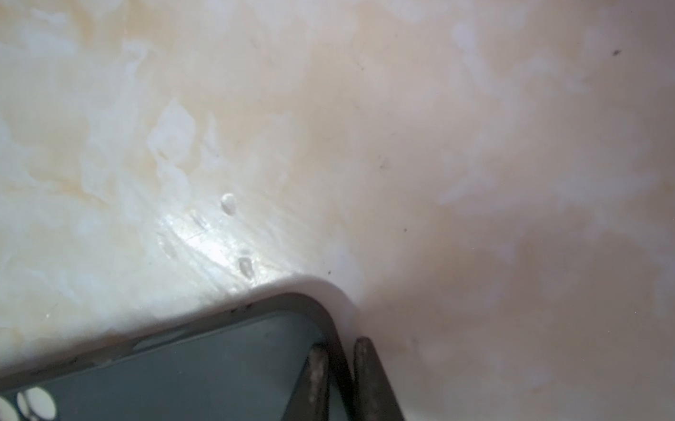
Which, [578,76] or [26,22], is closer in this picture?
[578,76]

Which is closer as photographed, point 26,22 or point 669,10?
point 669,10

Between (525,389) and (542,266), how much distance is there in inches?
1.35

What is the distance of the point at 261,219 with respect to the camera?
9.8 centimetres

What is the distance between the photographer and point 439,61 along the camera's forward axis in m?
0.081

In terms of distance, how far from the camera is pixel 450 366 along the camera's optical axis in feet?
0.321

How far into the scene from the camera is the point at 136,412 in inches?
4.62

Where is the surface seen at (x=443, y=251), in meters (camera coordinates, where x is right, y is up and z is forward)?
(0.029, -0.010, 0.091)

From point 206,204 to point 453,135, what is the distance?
7.5cm

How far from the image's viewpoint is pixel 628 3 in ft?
0.234

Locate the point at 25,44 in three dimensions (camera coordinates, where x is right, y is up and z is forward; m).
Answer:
(-0.100, 0.050, 0.098)

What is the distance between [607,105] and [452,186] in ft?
0.135

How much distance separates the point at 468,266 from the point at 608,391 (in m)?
0.049

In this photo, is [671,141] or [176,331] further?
[176,331]

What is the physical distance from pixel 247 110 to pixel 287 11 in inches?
1.10

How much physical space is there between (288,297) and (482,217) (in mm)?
60

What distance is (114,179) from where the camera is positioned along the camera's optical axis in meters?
0.103

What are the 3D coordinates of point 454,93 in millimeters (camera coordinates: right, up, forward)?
(31, 29, 82)

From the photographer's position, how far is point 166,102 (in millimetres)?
95

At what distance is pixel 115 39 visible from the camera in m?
0.093

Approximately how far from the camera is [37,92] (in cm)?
10.1
